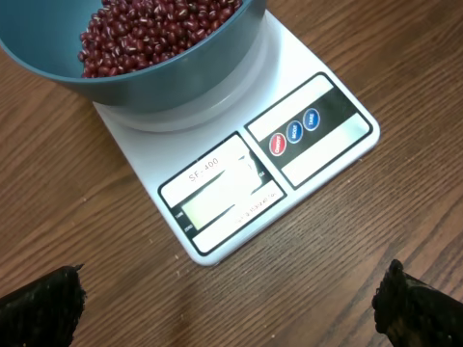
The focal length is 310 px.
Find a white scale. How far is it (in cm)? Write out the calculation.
Position in the image: (231, 154)
Edges: (147, 190), (326, 67)
Size in pixels = sqrt((326 - 147)^2 + (190 - 67)^2) = 217 px
True size: about 15.0 cm
Distance = focal length * true size / size in pixels = 310 * 15.0 / 217 = 21.4 cm
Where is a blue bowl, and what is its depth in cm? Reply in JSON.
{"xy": [38, 27], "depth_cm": 19.8}
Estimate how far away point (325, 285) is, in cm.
19.6
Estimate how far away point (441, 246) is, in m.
0.19
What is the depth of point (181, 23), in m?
0.20
